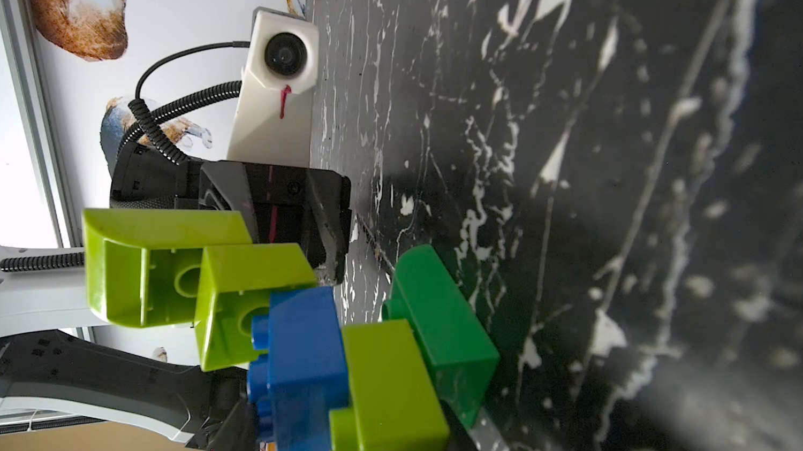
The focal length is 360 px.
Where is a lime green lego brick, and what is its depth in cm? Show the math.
Position in the image: (391, 432)
Edges: (330, 419), (444, 419)
Span in pixels = 444 − 330 = 114 px
Physical span ≈ 2.3 cm
Depth = focal length × physical span ÷ span in pixels = 360 × 2.3 ÷ 114 = 7.3 cm
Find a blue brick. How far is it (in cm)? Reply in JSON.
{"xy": [298, 385], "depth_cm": 7.5}
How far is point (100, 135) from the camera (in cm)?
62.9
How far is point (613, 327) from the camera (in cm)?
5.5
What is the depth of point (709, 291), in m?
0.044
